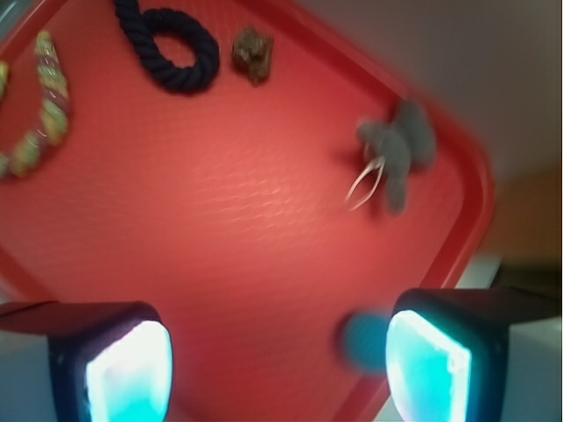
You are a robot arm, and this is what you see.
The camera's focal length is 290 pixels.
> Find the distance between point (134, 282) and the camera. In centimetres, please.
22.3
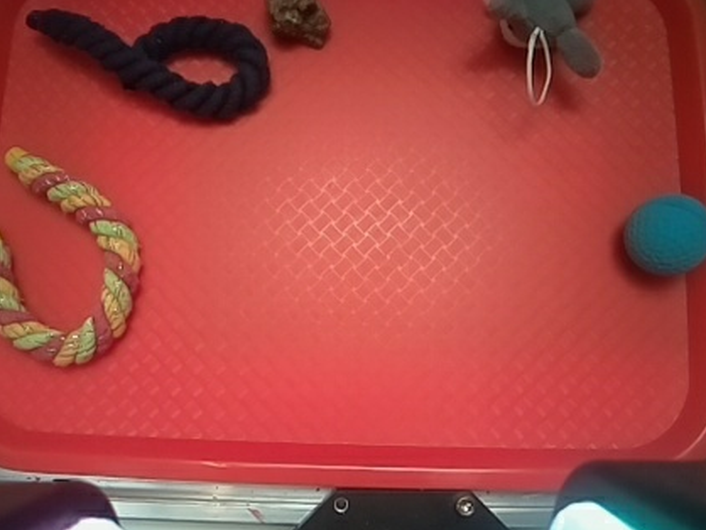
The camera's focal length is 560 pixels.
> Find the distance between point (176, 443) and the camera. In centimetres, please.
27.5
